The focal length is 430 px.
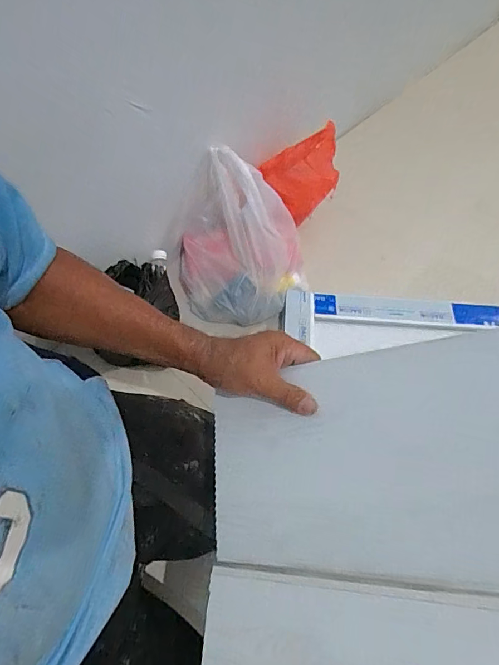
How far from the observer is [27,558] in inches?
10.44

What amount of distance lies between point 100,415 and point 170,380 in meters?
0.403

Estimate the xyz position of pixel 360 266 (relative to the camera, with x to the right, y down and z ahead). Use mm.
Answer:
(529, -319, 2115)

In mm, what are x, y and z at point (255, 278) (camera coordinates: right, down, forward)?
(9, -108, 860)

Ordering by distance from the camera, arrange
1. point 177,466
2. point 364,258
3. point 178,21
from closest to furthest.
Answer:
1. point 177,466
2. point 178,21
3. point 364,258

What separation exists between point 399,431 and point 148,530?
0.306 metres

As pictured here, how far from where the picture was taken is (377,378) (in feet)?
1.473

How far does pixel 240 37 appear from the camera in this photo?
0.606 metres

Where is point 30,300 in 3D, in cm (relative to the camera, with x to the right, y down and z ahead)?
(-21.1, -3.0, 39.4)

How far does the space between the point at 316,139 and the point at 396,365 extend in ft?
2.135

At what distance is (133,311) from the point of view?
1.447ft

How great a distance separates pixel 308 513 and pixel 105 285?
0.316 meters

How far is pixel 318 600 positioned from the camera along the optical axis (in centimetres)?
38.6

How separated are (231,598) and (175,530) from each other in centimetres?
12.9

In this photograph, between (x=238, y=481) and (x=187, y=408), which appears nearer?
(x=238, y=481)

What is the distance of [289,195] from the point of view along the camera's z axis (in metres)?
0.938

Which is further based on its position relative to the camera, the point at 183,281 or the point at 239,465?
the point at 183,281

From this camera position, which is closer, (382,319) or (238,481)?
(238,481)

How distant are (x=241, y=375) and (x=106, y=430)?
151mm

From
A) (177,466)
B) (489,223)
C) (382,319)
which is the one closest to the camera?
(177,466)

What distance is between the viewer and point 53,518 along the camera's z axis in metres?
0.296

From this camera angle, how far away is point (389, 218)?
1.918 metres

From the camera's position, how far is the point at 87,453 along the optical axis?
36.2cm
